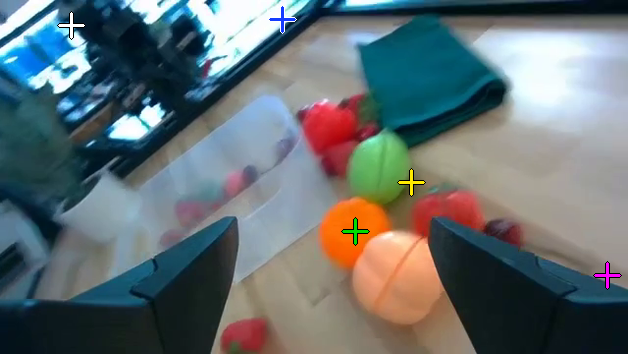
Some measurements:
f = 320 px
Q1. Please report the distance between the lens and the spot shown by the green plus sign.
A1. I'd estimate 0.224 meters.

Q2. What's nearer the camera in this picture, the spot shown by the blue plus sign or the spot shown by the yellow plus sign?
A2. Looks like the spot shown by the yellow plus sign.

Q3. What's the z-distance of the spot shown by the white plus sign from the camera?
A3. It's 0.455 meters away.

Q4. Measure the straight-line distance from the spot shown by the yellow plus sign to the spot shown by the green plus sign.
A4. roughly 0.079 meters

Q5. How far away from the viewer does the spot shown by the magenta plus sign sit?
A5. About 0.164 meters.

